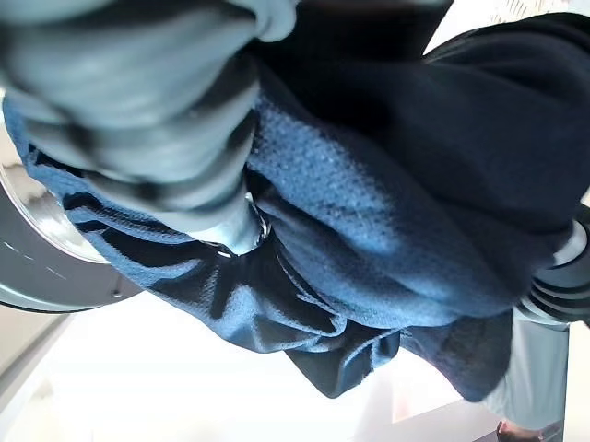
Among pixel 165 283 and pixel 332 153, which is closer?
pixel 332 153

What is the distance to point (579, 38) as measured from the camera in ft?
0.432

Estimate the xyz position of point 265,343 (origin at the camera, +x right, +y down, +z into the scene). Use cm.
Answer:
(-0.7, 4.5, 12.0)

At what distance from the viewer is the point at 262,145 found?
3.17 inches

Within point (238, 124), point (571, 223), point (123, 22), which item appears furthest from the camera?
point (571, 223)

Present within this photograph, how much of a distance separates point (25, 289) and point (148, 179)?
1.072 feet

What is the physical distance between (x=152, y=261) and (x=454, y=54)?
14.8 cm

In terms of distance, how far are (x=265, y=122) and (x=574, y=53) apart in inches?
5.59

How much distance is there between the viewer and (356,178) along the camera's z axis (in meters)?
0.076

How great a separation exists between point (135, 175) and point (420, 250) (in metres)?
0.072

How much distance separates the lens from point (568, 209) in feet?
0.342

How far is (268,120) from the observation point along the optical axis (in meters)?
0.072

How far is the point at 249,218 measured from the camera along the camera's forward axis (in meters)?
0.082

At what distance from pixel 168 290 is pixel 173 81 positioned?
82mm

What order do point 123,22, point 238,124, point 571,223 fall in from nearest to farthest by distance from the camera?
point 123,22 → point 238,124 → point 571,223

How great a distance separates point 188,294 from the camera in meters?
0.110

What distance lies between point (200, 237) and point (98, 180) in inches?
1.13

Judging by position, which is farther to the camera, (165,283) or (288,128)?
(165,283)

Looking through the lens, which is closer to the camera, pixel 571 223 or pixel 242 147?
pixel 242 147

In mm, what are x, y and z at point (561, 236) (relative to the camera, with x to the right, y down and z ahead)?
(100, 0, 104)

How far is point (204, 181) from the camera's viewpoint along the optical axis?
66mm

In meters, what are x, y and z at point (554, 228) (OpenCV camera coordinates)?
(0.097, -0.002, 0.103)

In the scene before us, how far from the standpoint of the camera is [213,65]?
49 millimetres
